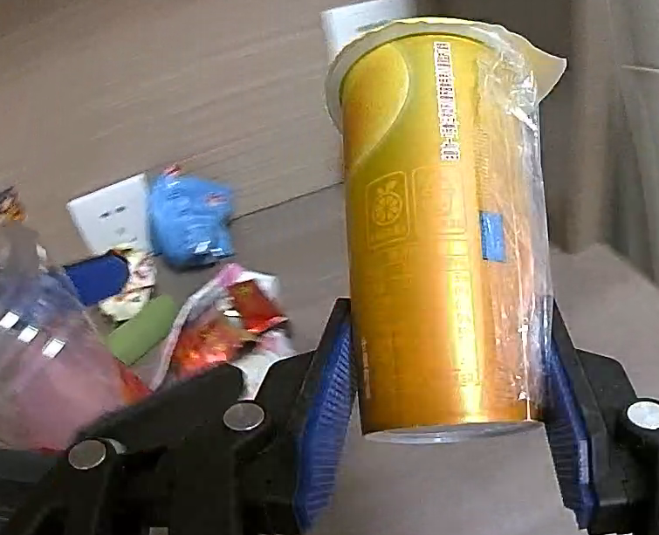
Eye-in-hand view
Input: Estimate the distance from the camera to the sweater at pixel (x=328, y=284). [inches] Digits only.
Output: No sweater in this image.
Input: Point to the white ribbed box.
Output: Not in view.
Input: What is the true 3D distance from point (x=492, y=219) to the upright yellow drink cup at pixel (x=448, y=242)? [inches] Digits only.
Output: 0.4
